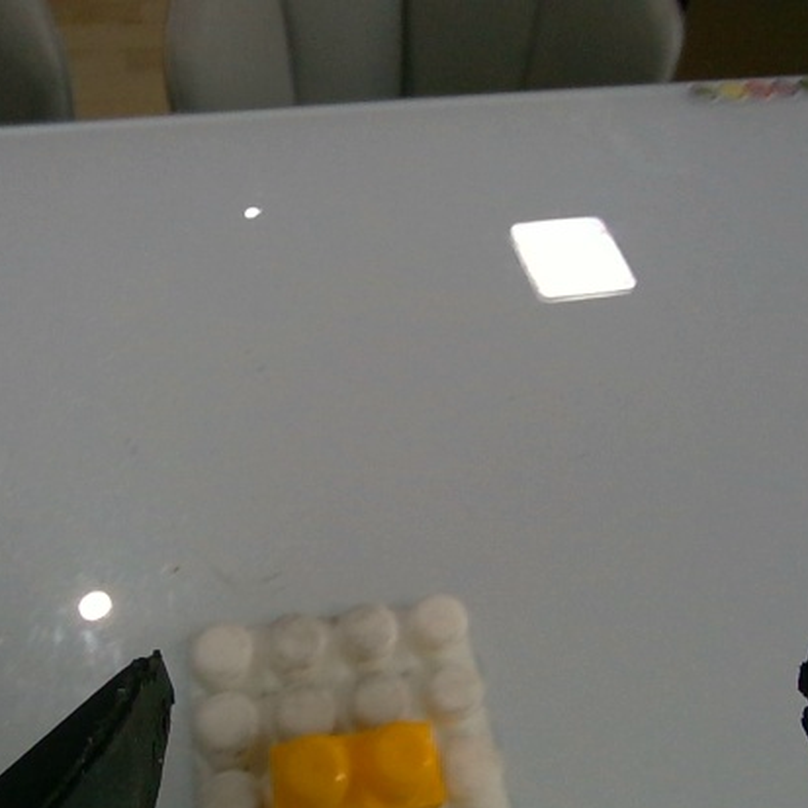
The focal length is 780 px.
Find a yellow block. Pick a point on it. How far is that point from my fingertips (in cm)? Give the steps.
Where the fingertips would meet: pixel (463, 644), depth ≈ 10.2 cm
Yellow block: pixel (376, 777), depth ≈ 27.4 cm
Ahead = object depth - fingertip depth = 27.4 - 10.2 = 17.2 cm
Right of the fingertips ≈ -1.5 cm
Down from the fingertips ≈ 8.3 cm
Total distance = sqrt(ahead^2 + right^2 + down^2) = sqrt(17.2^2 + (-1.5)^2 + 8.3^2) = 19.2 cm
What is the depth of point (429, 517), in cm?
41.5
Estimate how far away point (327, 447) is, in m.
0.44
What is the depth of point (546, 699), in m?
0.36
